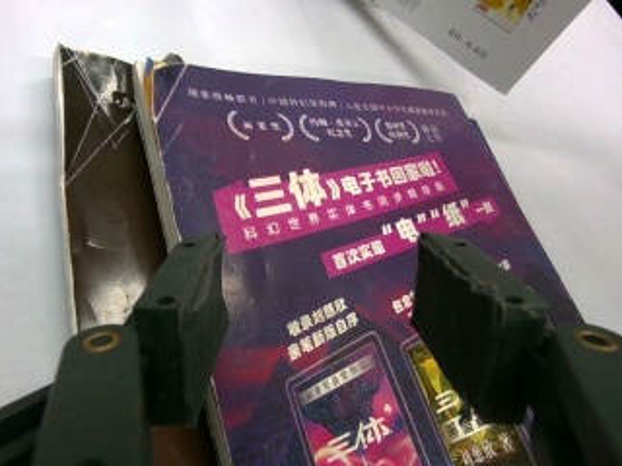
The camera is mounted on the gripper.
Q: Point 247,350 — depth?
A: 129 millimeters
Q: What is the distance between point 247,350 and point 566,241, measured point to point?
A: 242 millimeters
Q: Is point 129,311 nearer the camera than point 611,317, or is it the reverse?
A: Point 129,311
